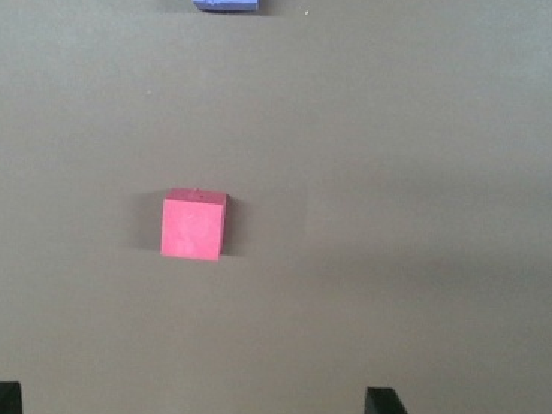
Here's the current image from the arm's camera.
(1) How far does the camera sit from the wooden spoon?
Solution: I'd need a view that shows the wooden spoon, and this one doesn't.
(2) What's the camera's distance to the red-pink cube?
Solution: About 581 millimeters from the camera.
